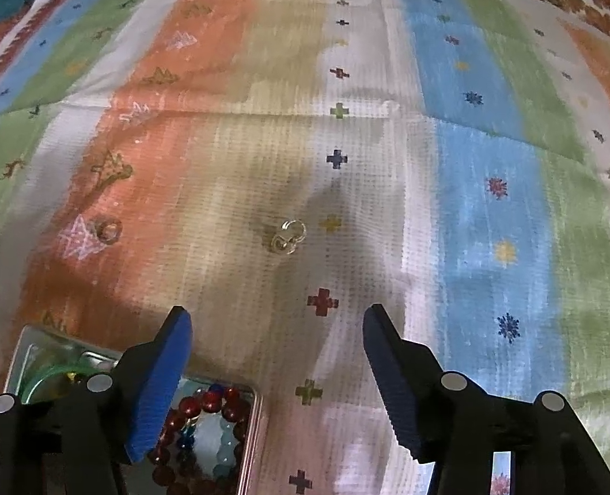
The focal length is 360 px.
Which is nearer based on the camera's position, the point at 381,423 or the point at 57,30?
the point at 381,423

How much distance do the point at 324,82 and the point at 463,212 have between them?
0.574ft

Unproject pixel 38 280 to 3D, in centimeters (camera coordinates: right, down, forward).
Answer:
(-20.6, 2.8, 21.9)

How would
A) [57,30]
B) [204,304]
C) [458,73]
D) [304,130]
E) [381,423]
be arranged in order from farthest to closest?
[57,30] > [458,73] > [304,130] > [204,304] > [381,423]

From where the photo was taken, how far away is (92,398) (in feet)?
0.223

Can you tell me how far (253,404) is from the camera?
0.461ft

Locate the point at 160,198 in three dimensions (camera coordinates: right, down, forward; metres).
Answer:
(-0.113, -0.038, 0.262)

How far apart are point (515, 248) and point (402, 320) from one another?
0.384ft

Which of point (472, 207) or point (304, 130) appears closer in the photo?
point (472, 207)

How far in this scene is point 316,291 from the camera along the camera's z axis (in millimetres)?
231

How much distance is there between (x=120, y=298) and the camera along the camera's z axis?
0.742ft

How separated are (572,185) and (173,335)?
36.2 cm

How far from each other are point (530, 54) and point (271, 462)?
548mm

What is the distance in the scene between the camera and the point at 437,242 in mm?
246

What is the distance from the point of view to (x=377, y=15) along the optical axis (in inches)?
14.77

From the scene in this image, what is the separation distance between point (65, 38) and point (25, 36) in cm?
14.7

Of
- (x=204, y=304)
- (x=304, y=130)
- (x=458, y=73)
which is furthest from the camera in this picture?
(x=458, y=73)

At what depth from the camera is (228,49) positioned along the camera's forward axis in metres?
0.340

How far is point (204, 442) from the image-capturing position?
0.184m

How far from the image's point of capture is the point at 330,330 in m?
0.217

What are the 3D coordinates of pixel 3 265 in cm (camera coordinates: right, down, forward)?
(-25.6, 2.0, 22.2)

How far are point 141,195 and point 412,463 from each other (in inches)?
10.79
